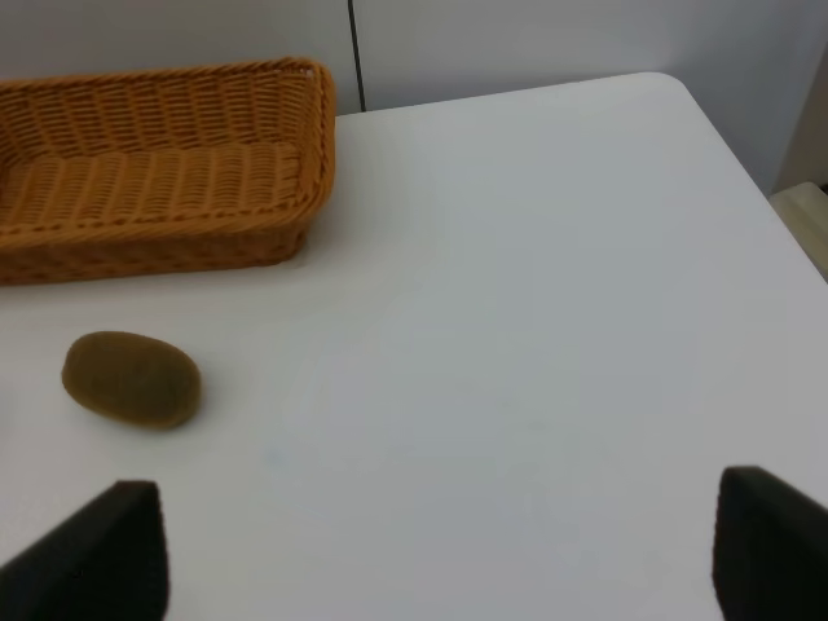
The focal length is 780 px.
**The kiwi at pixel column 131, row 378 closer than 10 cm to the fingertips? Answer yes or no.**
No.

